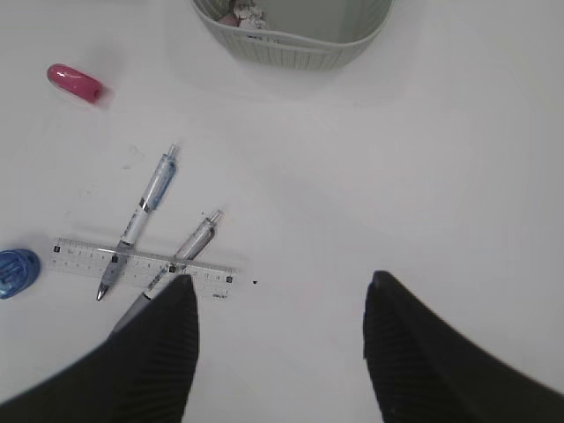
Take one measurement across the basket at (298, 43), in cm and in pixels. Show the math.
Actual size ≈ 12.1 cm
Edges: (214, 35), (375, 35)
Size in the image = 375 - 214 = 161 px
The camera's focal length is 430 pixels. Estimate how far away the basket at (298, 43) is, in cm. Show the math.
Depth = focal length * actual size / size in the image = 430 * 12.1 / 161 = 32.3 cm
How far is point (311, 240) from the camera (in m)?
0.389
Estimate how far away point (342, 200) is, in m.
0.391
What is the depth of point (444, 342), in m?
0.082
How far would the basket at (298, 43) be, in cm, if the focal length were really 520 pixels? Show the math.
Depth = focal length * actual size / size in the image = 520 * 12.1 / 161 = 39.1 cm
